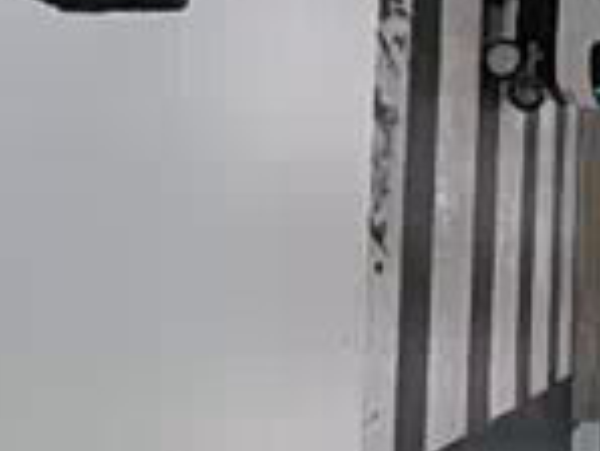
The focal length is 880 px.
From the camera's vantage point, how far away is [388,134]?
9.059 feet

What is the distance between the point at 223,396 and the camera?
45.9 cm

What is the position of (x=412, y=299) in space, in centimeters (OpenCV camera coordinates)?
(38.3, 25.3, 296.7)

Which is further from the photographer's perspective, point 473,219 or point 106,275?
point 473,219

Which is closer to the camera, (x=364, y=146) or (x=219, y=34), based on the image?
(x=219, y=34)

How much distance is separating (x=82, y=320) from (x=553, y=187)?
5.292 m

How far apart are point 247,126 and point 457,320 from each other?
3.100 metres

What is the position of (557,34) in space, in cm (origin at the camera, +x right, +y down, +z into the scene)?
(108.7, -82.2, 361.7)

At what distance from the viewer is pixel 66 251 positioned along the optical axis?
36.1cm

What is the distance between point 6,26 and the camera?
0.337 metres

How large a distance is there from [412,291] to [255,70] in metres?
2.528

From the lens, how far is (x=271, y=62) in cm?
50.5

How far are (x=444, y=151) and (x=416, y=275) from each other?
54.7 centimetres

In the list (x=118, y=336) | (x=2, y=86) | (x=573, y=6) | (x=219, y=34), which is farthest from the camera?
(x=573, y=6)

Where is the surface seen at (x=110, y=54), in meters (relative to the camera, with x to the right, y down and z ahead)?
(-0.074, -0.069, 0.386)

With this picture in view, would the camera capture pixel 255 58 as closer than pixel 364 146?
Yes

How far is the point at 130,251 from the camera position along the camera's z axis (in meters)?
0.395

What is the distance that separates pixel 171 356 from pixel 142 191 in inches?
3.01

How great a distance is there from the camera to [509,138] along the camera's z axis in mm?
4198

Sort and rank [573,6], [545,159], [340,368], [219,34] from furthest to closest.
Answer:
[545,159], [573,6], [340,368], [219,34]

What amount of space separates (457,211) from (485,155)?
0.497 metres

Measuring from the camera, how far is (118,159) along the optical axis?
388 mm

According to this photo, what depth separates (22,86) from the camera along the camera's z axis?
0.343m
